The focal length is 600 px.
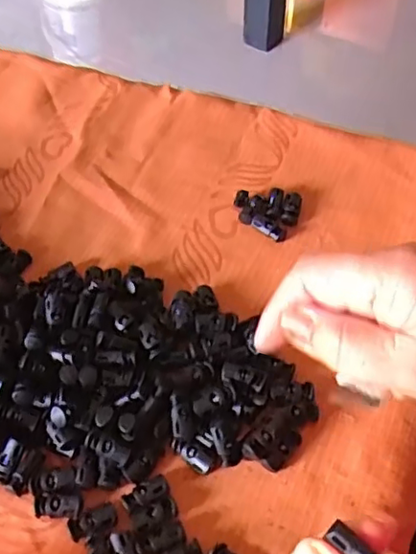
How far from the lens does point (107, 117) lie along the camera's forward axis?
550 millimetres

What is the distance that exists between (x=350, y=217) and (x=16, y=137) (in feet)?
0.999

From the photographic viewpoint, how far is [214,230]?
468 mm

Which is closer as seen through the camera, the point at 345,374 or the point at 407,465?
the point at 345,374

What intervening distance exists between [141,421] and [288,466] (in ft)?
0.293

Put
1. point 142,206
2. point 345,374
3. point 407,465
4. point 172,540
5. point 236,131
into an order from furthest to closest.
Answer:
point 236,131
point 142,206
point 407,465
point 172,540
point 345,374

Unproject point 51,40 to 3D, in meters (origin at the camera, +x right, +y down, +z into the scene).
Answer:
(-0.469, -0.708, 1.773)

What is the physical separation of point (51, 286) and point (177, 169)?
162 mm

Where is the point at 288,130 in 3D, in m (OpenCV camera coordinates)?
(0.071, -0.130, 0.540)

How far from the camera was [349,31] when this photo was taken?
1756mm

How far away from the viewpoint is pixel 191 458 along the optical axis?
0.354 m

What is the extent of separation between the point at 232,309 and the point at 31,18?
1.784 metres

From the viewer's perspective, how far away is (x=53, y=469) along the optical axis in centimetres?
35.4

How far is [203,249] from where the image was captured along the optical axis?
45.8 centimetres

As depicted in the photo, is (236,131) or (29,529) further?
(236,131)

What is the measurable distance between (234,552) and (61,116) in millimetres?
413

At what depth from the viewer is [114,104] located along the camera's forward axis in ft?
1.841

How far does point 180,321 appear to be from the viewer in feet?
1.289

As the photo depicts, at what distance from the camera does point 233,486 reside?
35.1 centimetres

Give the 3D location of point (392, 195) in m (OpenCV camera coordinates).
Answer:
(0.147, -0.065, 0.493)

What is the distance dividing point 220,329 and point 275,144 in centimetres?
21.6

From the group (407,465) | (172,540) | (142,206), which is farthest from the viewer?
(142,206)

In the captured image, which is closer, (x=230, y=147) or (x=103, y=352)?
(x=103, y=352)
